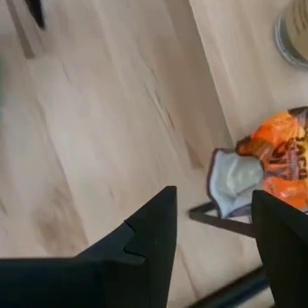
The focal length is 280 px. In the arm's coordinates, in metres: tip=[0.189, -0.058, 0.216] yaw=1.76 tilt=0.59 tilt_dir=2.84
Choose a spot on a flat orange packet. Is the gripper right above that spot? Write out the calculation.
Flat orange packet: at (285, 168)
Spot straight below the gripper: (139, 196)
Error right in the picture ≈ 0.077 m
Error up in the picture ≈ 0.021 m
Picture right, in the arm's axes = (cos(yaw), sin(yaw)) = (cos(1.76), sin(1.76)) = (-0.188, 0.982)
Picture up, in the arm's axes = (-sin(yaw), cos(yaw)) = (-0.982, -0.188)
Move = error right × picture right + error up × picture up = 0.077 × (-0.188, 0.982) + 0.021 × (-0.982, -0.188) = (-0.035, 0.072) m
New position = tip + move = (0.189, -0.058) + (-0.035, 0.072) = (0.154, 0.014) m
Distance to move = √((-0.035)² + 0.072²) = 0.080 m
Lined up (within 0.02 m)? 0.080 ≥ 0.02, so no
